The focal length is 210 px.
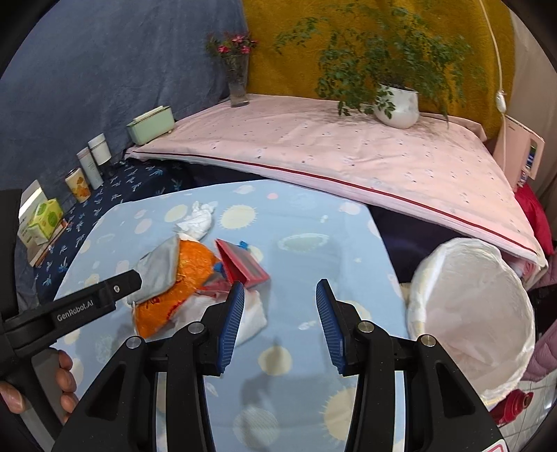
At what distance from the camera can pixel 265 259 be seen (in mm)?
294

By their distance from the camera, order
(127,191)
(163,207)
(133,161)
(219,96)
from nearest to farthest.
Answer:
(163,207)
(127,191)
(133,161)
(219,96)

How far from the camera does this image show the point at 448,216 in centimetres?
27.7

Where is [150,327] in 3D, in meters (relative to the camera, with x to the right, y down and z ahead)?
(-0.157, 0.114, 0.210)

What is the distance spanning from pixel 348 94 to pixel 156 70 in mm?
846

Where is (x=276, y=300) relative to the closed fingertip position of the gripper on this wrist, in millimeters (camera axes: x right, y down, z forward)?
(-5, 42, 119)

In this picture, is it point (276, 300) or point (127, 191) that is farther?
point (127, 191)

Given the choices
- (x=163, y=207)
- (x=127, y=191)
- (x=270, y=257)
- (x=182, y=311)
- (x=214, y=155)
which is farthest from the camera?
(x=127, y=191)

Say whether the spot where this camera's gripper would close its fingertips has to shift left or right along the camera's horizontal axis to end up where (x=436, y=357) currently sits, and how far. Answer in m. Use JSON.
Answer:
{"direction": "right", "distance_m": 0.055}

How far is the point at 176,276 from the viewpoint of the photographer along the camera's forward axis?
22.1 centimetres

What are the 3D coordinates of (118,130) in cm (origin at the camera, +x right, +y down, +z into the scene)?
(-70.8, -45.6, 66.7)

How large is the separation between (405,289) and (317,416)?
0.615 ft

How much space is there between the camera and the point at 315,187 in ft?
1.285

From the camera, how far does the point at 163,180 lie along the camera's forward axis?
2.163 feet

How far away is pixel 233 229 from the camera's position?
343mm

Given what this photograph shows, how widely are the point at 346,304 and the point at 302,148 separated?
0.410 meters

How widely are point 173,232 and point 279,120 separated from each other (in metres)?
0.512

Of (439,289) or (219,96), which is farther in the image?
(219,96)

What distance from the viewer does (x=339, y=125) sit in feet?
1.855

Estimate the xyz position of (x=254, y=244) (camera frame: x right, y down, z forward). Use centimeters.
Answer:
(-3.8, 1.6, 31.6)

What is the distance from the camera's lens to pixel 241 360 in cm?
19.9

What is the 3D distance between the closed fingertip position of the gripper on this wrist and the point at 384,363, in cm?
8.1

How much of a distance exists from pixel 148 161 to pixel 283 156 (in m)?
0.649

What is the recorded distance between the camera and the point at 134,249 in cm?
33.6

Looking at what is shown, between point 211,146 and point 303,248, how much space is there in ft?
1.253

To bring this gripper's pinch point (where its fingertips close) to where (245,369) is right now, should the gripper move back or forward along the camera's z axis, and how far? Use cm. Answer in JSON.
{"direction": "forward", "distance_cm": 6.2}

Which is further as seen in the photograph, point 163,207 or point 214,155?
point 214,155
